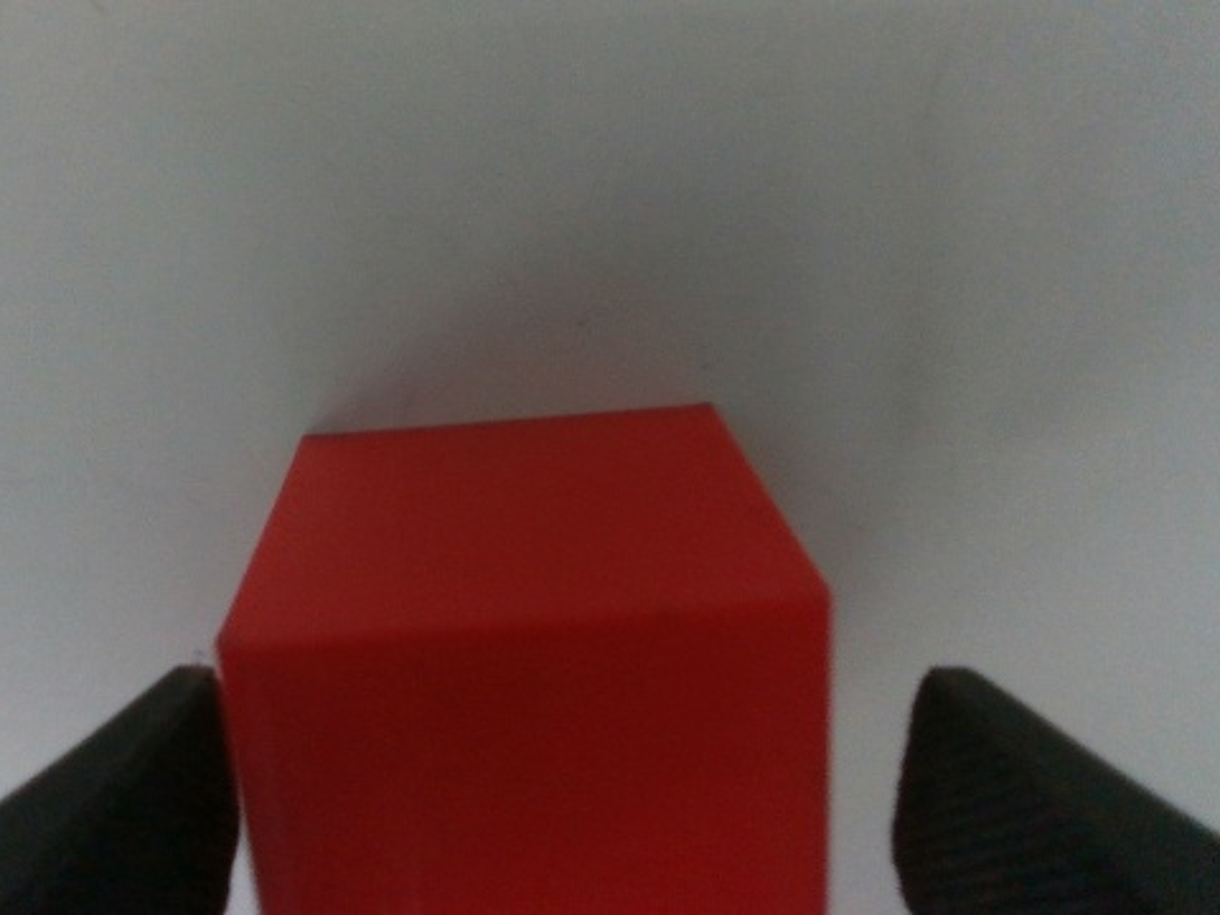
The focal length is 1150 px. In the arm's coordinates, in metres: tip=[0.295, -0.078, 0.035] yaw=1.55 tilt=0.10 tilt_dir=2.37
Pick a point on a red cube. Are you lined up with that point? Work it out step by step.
Red cube: pixel (524, 636)
Where the gripper would land: (559, 773)
Error right in the image ≈ -0.006 m
Error up in the image ≈ 0.026 m
Image right, in the arm's axes = (cos(yaw), sin(yaw)) = (cos(1.55), sin(1.55)) = (0.021, 1.000)
Image up, in the arm's axes = (-sin(yaw), cos(yaw)) = (-1.000, 0.021)
Move = error right × image right + error up × image up = -0.006 × (0.021, 1.000) + 0.026 × (-1.000, 0.021) = (-0.026, -0.005) m
Goal = tip + move = (0.295, -0.078) + (-0.026, -0.005) = (0.269, -0.083) m
Length of the move = √((-0.026)² + (-0.005)²) = 0.026 m
Lined up (within 0.02 m)? 0.026 ≥ 0.02, so no
